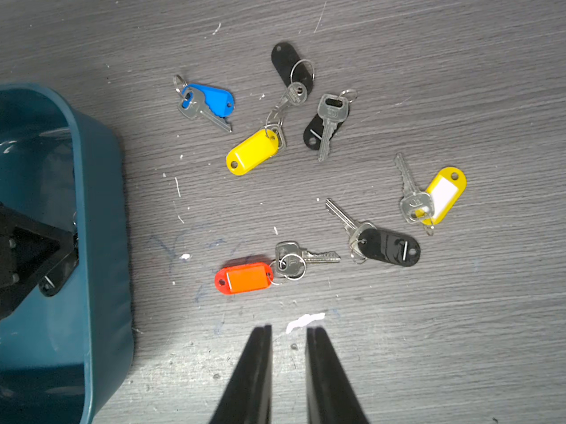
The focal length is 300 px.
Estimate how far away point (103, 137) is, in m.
0.237
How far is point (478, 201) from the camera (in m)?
0.237
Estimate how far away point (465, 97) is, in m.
0.245
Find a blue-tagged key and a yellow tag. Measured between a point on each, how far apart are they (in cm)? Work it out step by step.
Blue-tagged key: pixel (219, 99), depth: about 26.2 cm
Yellow tag: pixel (261, 145), depth: about 25.0 cm
Gap across the image: about 5.4 cm
Depth gap = 26.2 - 25.0 = 1.2 cm
Total distance = sqrt(gap across the image^2 + depth gap^2) = sqrt(5.4^2 + 1.2^2) = 5.5 cm
